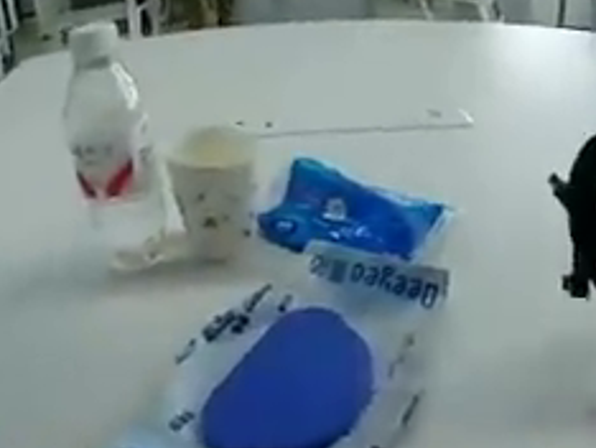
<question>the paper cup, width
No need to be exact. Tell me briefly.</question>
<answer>The breadth of the paper cup is about 5 centimetres.</answer>
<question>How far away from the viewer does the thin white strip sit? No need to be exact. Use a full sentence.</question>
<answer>The range from the camera to the thin white strip is 58 centimetres.</answer>
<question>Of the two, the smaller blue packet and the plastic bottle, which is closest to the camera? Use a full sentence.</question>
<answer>Measured from the camera, the closer of the smaller blue packet and the plastic bottle is the plastic bottle.</answer>
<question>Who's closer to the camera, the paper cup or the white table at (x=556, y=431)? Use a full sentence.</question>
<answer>Comparing how far the paper cup and the white table are from the camera, the nearer is the white table.</answer>
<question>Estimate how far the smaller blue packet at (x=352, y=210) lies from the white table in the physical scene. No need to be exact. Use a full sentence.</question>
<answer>The direct distance between the white table and the smaller blue packet works out to 22 centimetres.</answer>
